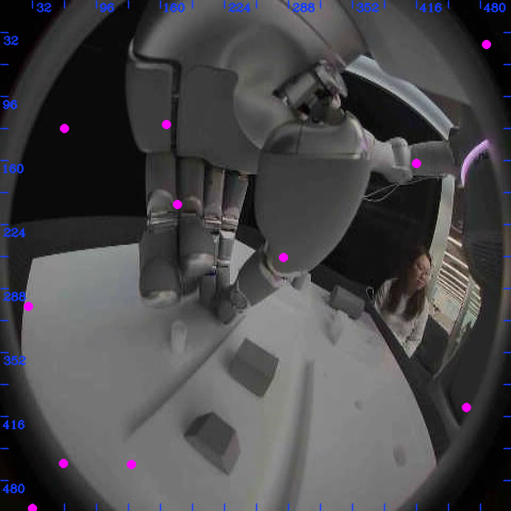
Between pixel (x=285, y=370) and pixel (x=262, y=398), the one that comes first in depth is pixel (x=262, y=398).
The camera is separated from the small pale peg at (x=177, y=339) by seven centimetres.
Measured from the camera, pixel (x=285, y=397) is seven centimetres away.
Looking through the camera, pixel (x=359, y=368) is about ten centimetres away.
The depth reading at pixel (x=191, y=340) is eight centimetres.
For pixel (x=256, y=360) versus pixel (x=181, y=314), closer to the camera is pixel (x=256, y=360).
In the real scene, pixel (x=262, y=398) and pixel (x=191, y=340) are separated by five centimetres, point to point.
